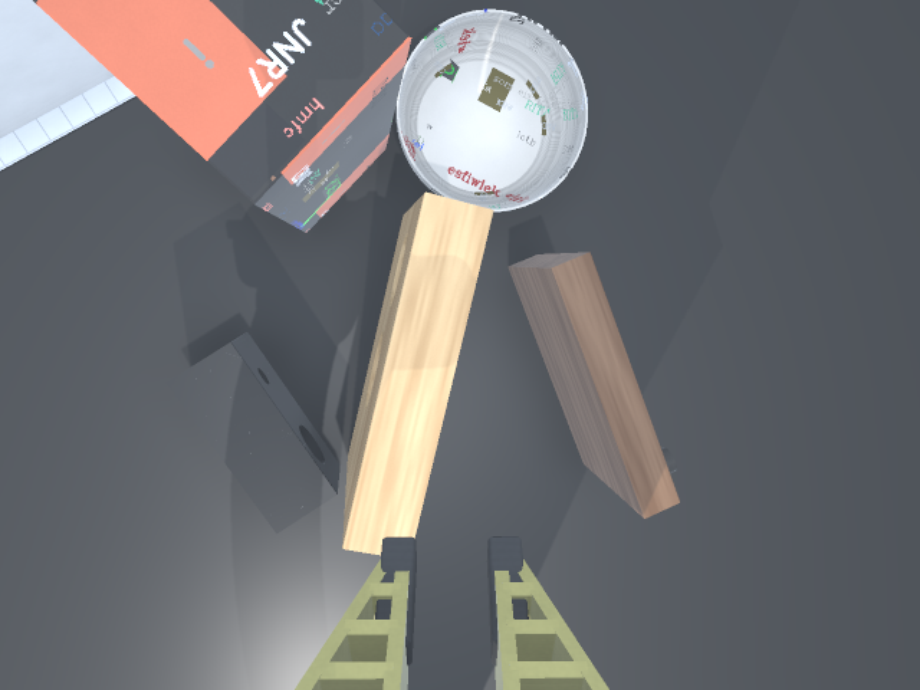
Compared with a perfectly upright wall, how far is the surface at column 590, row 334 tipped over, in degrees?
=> About 90°
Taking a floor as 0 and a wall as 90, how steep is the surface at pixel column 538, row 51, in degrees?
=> About 76°
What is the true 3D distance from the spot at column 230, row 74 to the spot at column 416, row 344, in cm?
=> About 14 centimeters
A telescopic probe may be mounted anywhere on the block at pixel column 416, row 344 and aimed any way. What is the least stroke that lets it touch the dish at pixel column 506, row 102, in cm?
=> About 1 centimeter
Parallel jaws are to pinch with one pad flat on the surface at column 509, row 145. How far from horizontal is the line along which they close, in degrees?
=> About 90°
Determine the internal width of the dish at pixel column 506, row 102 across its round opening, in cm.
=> About 11 centimeters
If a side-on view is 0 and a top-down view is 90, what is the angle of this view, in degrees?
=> About 79°
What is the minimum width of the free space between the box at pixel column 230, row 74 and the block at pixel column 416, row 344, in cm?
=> About 4 centimeters
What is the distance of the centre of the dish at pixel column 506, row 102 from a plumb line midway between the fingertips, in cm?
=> About 15 centimeters
